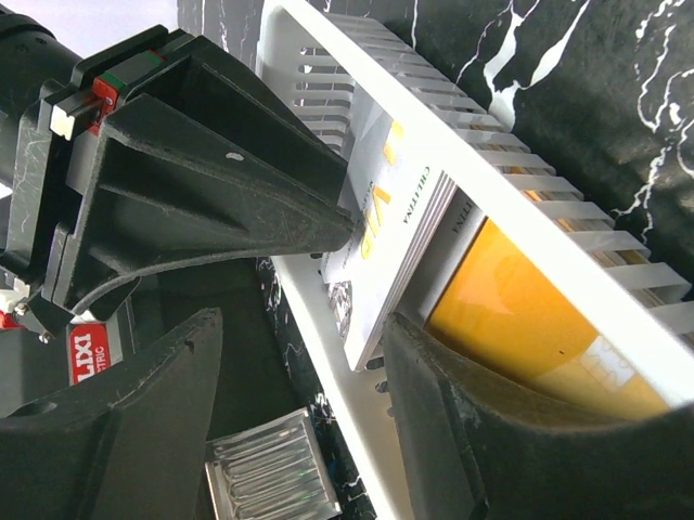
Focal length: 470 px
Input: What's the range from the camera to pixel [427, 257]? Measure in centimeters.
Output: 14 cm
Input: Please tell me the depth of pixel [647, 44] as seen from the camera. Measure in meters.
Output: 0.10 m
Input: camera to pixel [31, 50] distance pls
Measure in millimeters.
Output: 153 mm
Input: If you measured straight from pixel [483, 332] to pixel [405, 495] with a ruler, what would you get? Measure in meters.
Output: 0.06 m
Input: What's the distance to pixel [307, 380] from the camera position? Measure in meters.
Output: 0.32 m
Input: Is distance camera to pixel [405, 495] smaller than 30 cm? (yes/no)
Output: Yes
